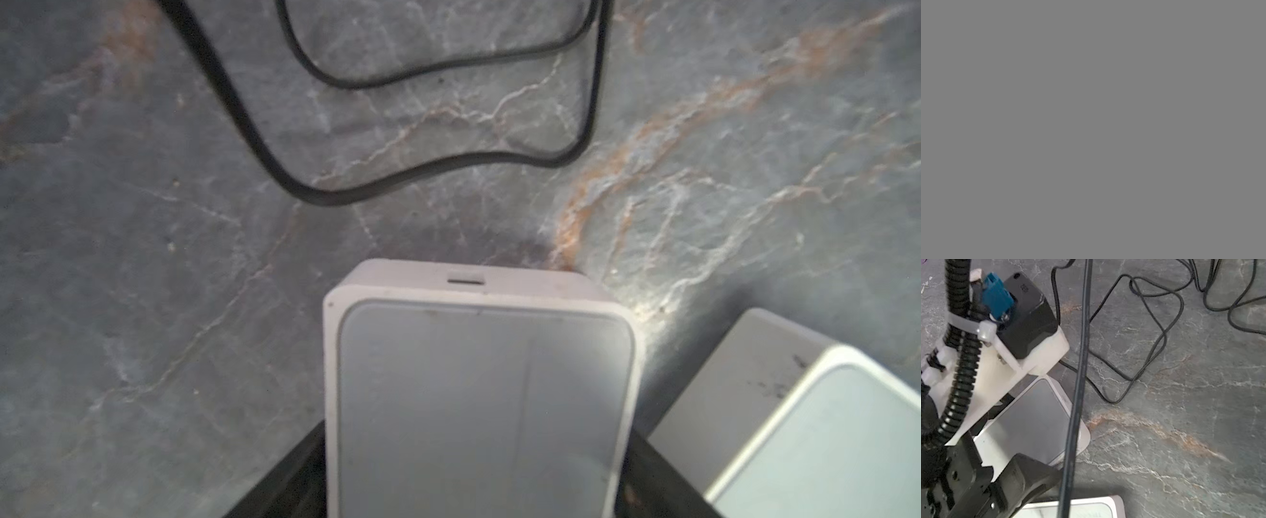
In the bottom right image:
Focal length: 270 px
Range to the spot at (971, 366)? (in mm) 116 millimeters.
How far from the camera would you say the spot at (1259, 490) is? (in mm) 189 millimeters.
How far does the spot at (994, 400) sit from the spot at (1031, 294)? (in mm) 57 millimeters.
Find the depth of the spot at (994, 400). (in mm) 149 millimeters.
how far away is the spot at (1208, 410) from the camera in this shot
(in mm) 210 millimeters.
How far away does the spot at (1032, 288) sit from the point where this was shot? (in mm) 139 millimeters.
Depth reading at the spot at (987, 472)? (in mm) 145 millimeters.
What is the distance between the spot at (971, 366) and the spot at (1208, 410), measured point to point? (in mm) 166 millimeters.
